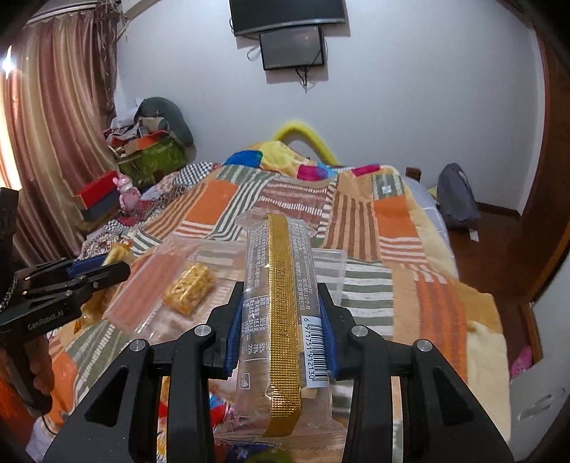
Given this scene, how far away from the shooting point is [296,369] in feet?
0.24

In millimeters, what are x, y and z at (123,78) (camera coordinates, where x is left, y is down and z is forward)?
(1501, -1538, 1303)

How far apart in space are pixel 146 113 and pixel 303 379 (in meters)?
2.02

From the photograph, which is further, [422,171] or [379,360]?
[422,171]

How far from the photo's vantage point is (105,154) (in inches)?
51.60

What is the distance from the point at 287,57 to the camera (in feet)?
3.37

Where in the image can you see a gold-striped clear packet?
(281, 310)

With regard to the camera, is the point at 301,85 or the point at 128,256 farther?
the point at 301,85

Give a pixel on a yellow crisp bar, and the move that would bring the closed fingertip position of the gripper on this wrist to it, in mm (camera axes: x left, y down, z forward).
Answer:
(188, 290), offset (119, 35, 138)

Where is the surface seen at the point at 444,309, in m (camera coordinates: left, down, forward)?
(-0.203, 0.089, 0.201)

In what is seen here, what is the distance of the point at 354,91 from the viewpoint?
112.5 cm

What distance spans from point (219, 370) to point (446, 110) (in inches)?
67.01

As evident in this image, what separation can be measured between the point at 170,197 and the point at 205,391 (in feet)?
3.75

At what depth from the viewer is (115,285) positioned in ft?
0.48

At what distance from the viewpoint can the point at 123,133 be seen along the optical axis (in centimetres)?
134.3

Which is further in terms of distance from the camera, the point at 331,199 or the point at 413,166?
the point at 413,166

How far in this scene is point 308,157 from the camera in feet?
4.93

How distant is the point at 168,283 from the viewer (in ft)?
1.10

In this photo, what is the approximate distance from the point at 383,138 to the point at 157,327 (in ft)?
5.10
